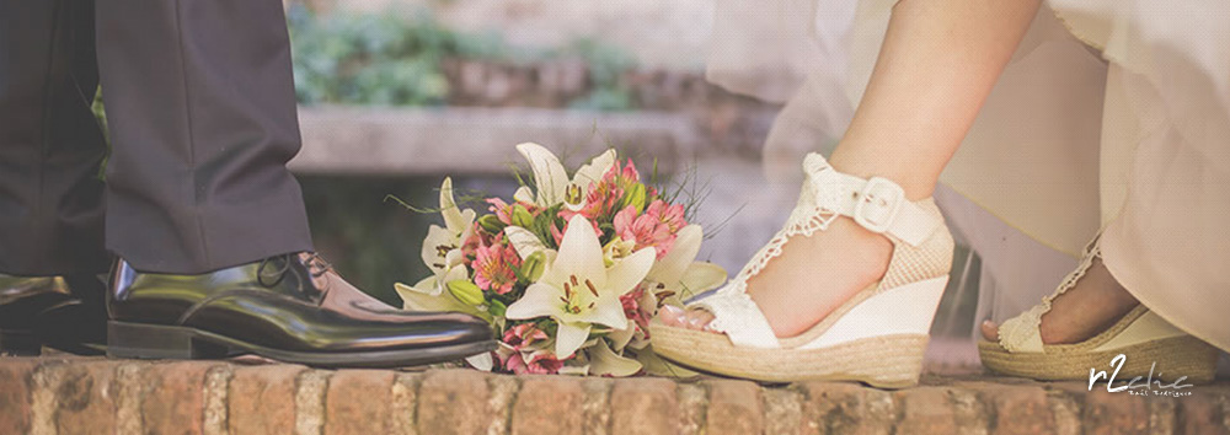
### Let me know whether the cream wedge sandal located at [856, 323] is farther from the camera than 500 millimetres.
Options: Yes | No
Yes

### From the camera, how far is the bouquet of flowers located at [566, 267]?
Options: 1102 millimetres | 622 millimetres | 1953 millimetres | 3461 millimetres
1102 millimetres

### depth of the black leather dress shoe located at [277, 320]
Options: 4933 millimetres | 1056 millimetres | 489 millimetres | 2283 millimetres
1056 millimetres

### How far apart, point to point, are the cream wedge sandal located at [856, 323] and the spot at [170, 301]?
Options: 795 millimetres | 1235 millimetres | 1918 millimetres | 512 millimetres
512 millimetres

### Could you estimate how far the spot at [1220, 107] is from the camera?
Options: 1015 millimetres | 618 millimetres
1015 millimetres

### Tell me if the spot at [170, 301] is nearer to the camera than 700 millimetres.
Options: No | Yes
No

### What's the as-the-crow-flies distance from the bouquet of flowers located at [566, 267] to the black leather dress shoe located at [277, 320]?
Options: 114 millimetres | 219 millimetres
219 millimetres

